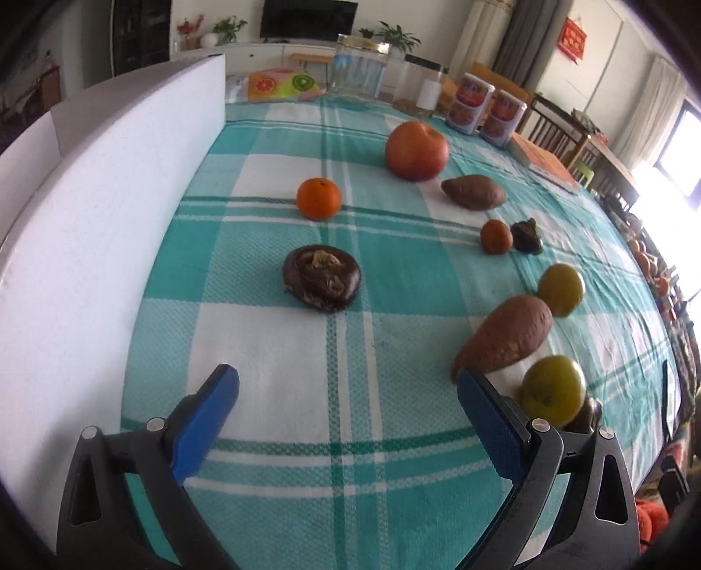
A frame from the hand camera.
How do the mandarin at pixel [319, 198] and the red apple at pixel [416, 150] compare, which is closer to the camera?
the mandarin
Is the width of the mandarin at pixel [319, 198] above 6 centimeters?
no
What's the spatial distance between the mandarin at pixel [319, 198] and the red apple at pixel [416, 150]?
around 12.1 centimeters
